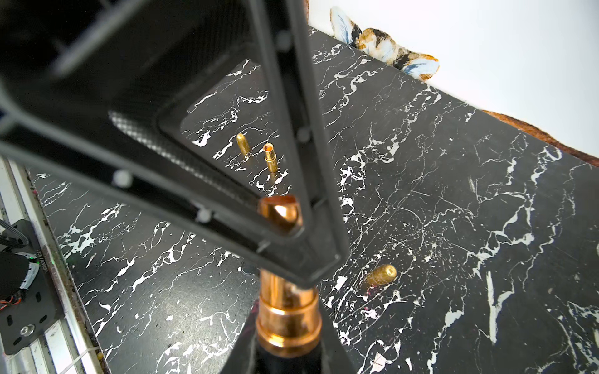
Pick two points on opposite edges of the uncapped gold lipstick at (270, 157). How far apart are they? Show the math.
Actual size ≈ 5.5 cm
Opposite edges: (267, 142), (274, 173)
Size in pixels = √((274 - 267)² + (173 - 142)²) = 32 px
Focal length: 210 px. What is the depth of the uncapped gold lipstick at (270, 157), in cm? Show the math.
Depth = focal length · actual size / size in pixels = 210 · 5.5 / 32 = 36.1 cm
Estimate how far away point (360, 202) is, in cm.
34.4
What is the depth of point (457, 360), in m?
0.249
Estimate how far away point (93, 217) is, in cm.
37.1
